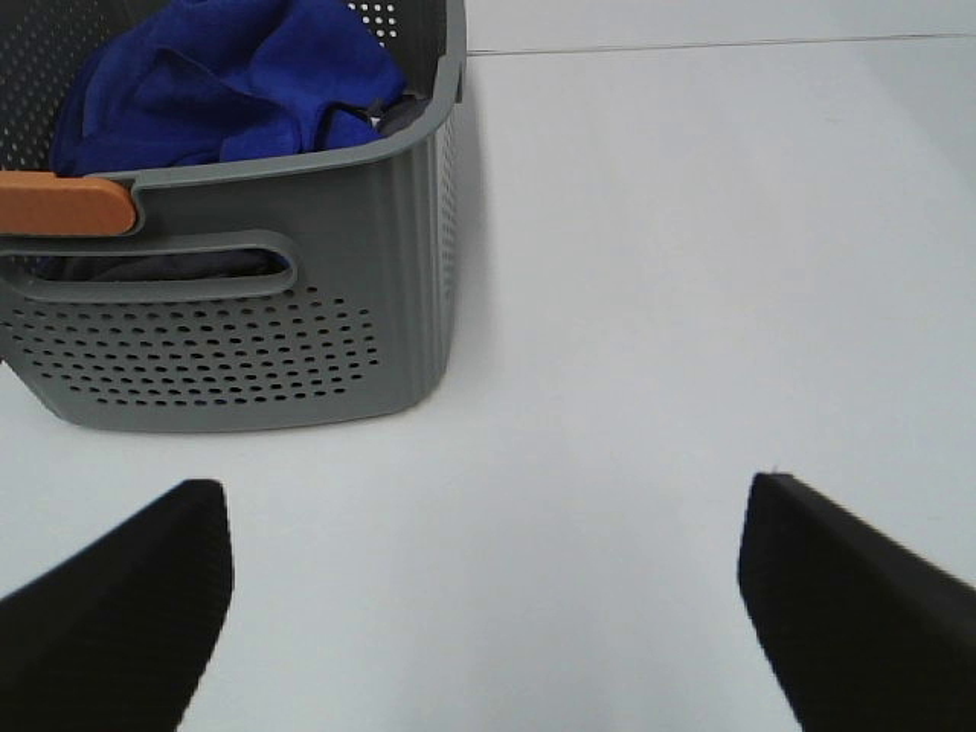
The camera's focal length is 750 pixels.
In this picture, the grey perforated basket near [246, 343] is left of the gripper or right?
Easy: left.
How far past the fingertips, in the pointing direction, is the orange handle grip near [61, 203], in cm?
17.2 cm forward.
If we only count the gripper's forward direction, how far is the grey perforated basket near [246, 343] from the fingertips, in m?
The grey perforated basket near [246, 343] is 0.230 m ahead.
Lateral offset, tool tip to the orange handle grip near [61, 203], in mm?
From here, 150 mm left.
